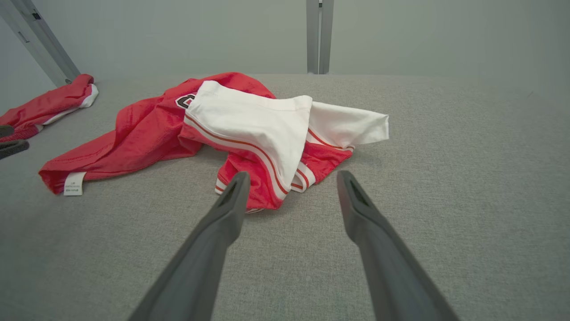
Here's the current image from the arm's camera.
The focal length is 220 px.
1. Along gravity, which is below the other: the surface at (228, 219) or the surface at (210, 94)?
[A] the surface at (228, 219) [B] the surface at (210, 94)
[B]
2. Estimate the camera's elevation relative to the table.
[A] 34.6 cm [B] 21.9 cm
[B]
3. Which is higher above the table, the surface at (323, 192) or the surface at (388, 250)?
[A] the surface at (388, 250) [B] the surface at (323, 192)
[A]
